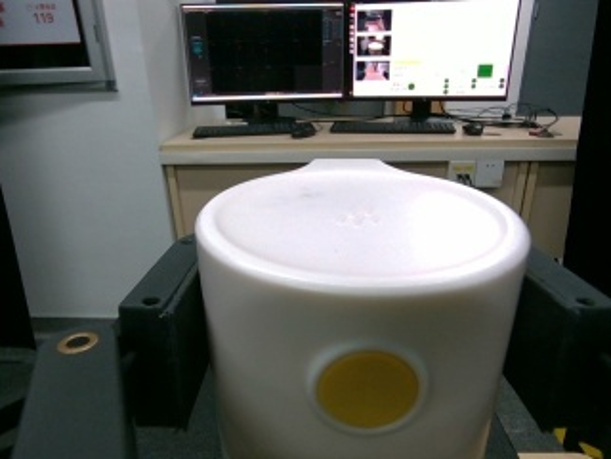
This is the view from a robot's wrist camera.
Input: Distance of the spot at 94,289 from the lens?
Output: 5.0 feet from the camera.
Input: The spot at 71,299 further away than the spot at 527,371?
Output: yes
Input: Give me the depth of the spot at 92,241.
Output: I'd estimate 4.7 feet.
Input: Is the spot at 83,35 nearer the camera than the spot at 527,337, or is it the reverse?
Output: Looks like the spot at 527,337.
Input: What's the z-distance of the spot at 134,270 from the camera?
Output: It's about 4.9 feet away.
